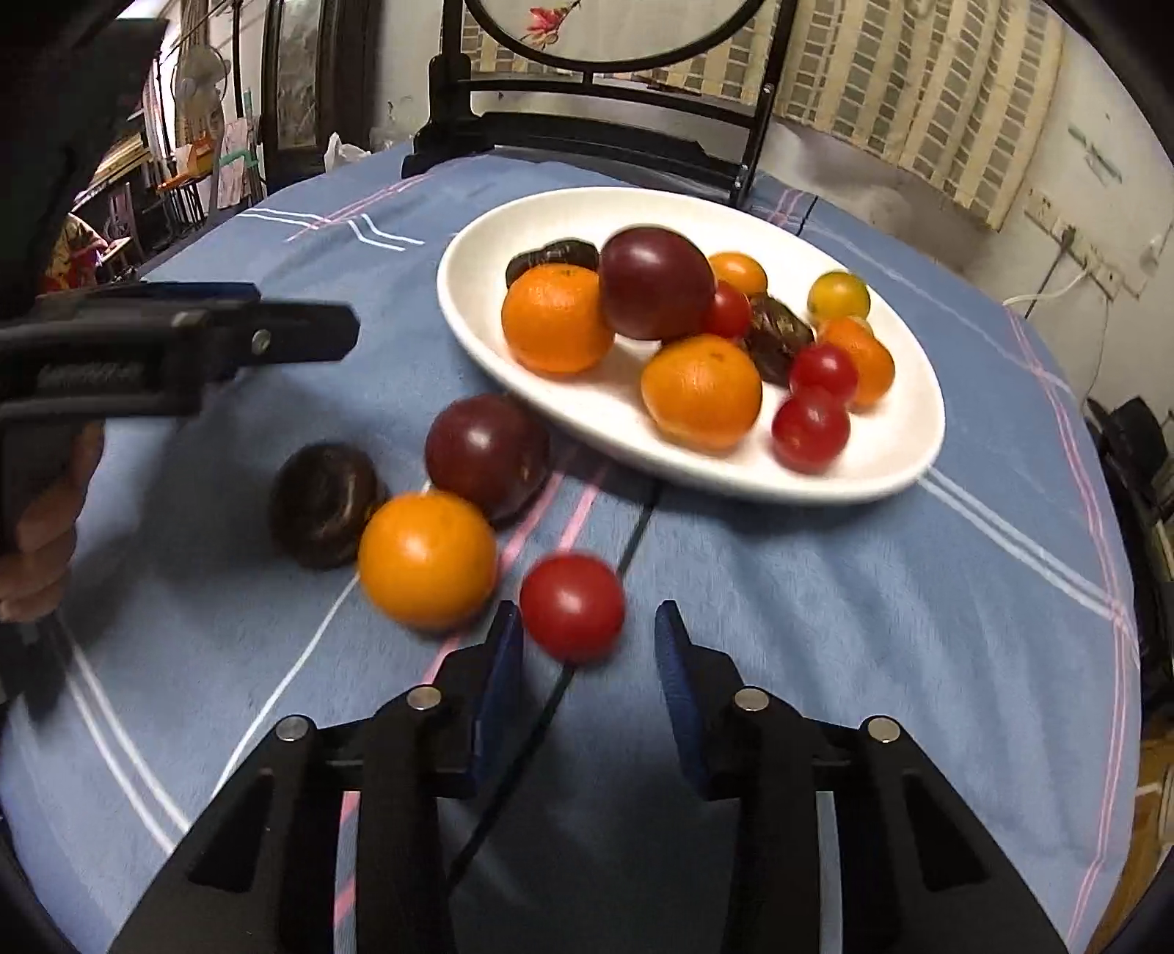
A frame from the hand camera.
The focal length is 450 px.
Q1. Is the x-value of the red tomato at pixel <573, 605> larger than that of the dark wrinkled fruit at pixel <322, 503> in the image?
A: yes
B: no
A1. A

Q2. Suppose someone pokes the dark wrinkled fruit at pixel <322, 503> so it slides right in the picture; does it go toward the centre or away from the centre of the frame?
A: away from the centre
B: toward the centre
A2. B

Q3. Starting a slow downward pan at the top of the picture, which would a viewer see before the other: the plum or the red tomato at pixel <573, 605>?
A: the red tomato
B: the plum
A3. B

